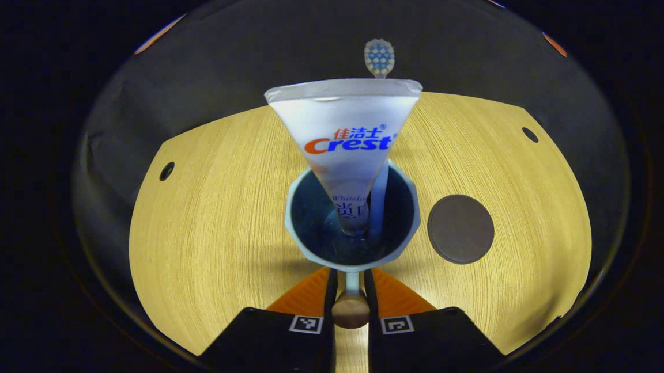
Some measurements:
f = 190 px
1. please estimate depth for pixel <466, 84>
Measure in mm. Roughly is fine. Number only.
262
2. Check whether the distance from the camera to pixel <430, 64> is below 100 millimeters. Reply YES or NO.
NO
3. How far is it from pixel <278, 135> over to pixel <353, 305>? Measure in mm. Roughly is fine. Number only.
370
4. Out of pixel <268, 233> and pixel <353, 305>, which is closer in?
pixel <353, 305>
